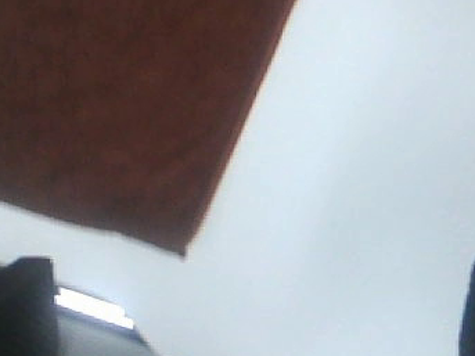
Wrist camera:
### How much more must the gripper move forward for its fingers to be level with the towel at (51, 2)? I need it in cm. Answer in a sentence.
Along where the gripper points, the separation between its tips and the towel at (51, 2) is 28.8 cm.

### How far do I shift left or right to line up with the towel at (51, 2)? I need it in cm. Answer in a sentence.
Taken left-right from the claw, the towel at (51, 2) is located 11.0 cm to the left.

